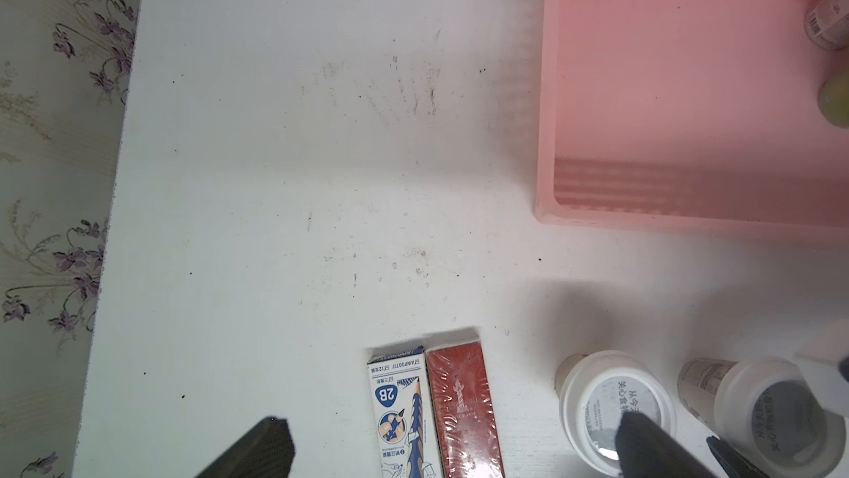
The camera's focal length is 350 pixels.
To be in line with the pink basket at (687,135), the fingertips should slide 8.3 inches right.
From the look of it, the pink basket at (687,135) is 12.5 inches from the camera.
